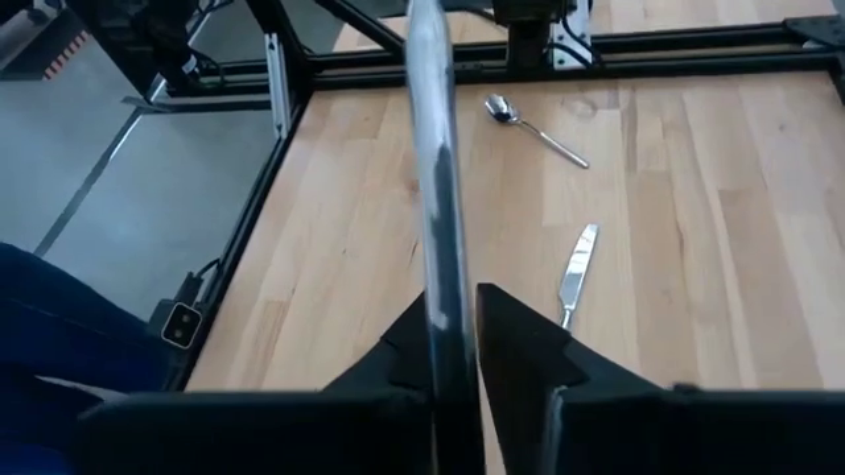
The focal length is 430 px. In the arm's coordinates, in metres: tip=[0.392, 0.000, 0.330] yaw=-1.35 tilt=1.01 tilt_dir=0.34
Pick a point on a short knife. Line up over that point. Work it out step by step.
Short knife: at (574, 269)
Going straight down, the gripper lands at: (460, 308)
Offset right in the picture ≈ 0.097 m
Offset up in the picture ≈ 0.194 m
Picture right, in the arm's axes = (cos(yaw), sin(yaw)) = (cos(-1.35), sin(-1.35)) = (0.219, -0.976)
Picture up, in the arm's axes = (-sin(yaw), cos(yaw)) = (0.976, 0.219)
Move = offset right · picture right + offset up · picture up = 0.097 · (0.219, -0.976) + 0.194 · (0.976, 0.219) = (0.211, -0.052) m
New position = tip + move = (0.392, 0.000) + (0.211, -0.052) = (0.603, -0.052) m
Length of the move = √(0.211² + (-0.052)²) = 0.217 m
Lined up already (within 0.02 m)? 0.217 ≥ 0.02, so no
